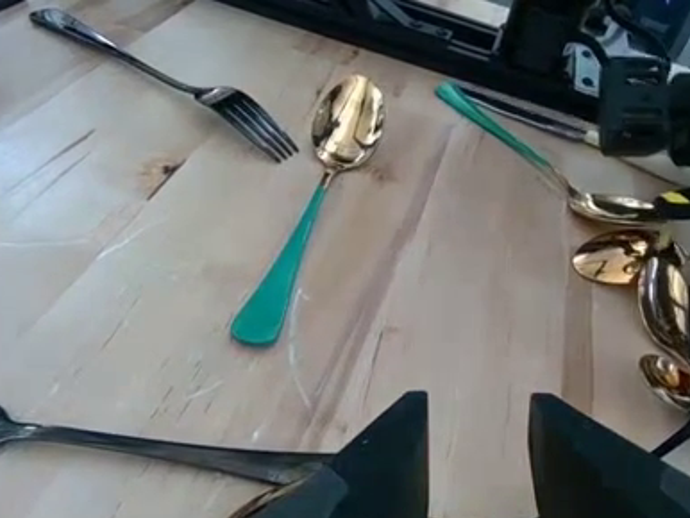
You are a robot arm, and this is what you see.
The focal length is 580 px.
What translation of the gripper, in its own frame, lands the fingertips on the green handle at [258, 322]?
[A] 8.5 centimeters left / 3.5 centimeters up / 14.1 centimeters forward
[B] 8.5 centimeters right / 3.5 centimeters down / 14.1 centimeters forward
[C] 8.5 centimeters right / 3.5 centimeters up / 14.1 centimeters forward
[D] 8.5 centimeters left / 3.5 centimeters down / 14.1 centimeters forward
D

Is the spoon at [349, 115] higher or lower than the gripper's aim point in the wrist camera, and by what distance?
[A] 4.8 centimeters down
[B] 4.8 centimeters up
B

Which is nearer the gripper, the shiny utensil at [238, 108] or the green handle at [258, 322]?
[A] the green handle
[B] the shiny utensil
A

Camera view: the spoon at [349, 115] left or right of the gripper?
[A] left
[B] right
A

